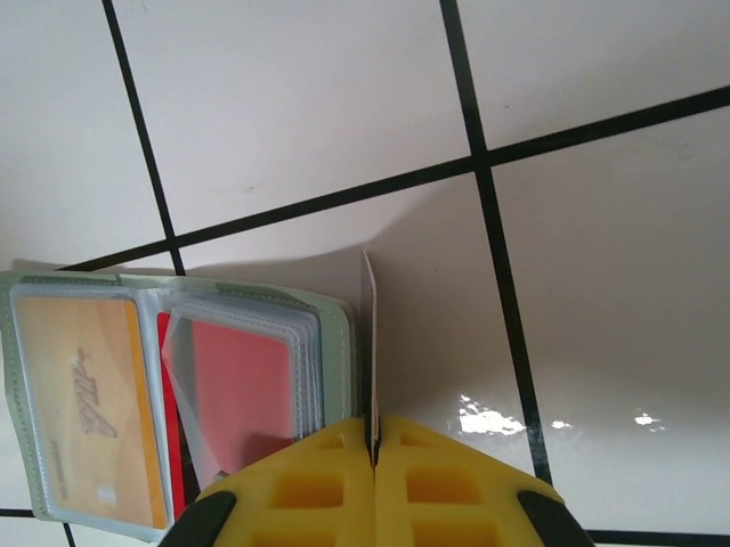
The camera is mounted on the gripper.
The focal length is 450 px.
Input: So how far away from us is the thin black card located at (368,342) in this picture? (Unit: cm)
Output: 12.0 centimeters
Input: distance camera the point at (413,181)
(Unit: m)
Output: 0.115 meters
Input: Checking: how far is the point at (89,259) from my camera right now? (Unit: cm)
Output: 16.1 centimeters
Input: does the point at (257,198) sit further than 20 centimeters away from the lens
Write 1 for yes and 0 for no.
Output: 0
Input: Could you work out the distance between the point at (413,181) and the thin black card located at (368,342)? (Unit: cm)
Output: 4.4 centimeters
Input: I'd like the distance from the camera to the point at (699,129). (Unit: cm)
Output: 9.3 centimeters
